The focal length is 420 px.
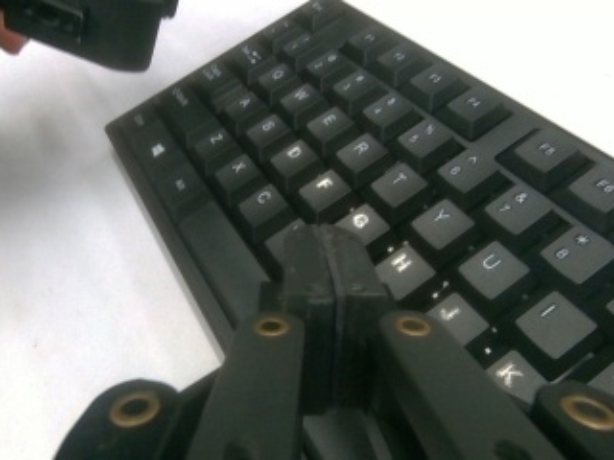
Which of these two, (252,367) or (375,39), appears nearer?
(252,367)

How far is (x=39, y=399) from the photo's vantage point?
0.136m

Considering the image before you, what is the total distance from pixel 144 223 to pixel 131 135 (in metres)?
0.040

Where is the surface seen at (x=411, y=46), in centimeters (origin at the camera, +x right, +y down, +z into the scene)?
(4.1, -7.3, 16.8)

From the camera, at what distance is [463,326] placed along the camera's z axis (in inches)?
4.25

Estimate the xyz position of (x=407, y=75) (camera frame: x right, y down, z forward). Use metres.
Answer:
(0.038, -0.059, 0.163)

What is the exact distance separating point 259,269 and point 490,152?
0.274 feet

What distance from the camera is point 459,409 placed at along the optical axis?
51 millimetres

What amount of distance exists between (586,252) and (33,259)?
196 millimetres

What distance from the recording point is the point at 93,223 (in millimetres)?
174

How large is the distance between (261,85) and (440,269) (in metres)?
0.105

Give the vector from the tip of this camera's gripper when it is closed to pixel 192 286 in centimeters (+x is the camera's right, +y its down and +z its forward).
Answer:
(-3.9, 1.2, 2.2)

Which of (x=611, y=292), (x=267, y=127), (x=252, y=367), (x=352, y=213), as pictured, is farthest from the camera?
(x=267, y=127)

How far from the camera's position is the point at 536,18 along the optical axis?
200mm

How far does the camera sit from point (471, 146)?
14.1 centimetres

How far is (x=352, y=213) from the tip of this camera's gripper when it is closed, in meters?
0.025

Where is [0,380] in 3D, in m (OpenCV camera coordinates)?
(-0.109, 0.054, 0.141)

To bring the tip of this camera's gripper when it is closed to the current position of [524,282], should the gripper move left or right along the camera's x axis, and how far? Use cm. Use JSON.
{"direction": "right", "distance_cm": 5.5}

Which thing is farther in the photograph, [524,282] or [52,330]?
[52,330]

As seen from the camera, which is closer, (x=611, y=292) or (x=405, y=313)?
(x=405, y=313)

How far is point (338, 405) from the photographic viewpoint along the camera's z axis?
0.079m

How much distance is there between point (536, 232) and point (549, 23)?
0.432ft

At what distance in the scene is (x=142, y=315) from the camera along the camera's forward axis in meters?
0.147

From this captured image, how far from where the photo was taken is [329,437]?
0.085 meters

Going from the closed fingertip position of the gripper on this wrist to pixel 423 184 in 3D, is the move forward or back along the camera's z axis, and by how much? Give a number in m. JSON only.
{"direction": "forward", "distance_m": 0.019}

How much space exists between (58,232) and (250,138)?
0.312ft

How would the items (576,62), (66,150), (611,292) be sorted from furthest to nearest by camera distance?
1. (66,150)
2. (576,62)
3. (611,292)
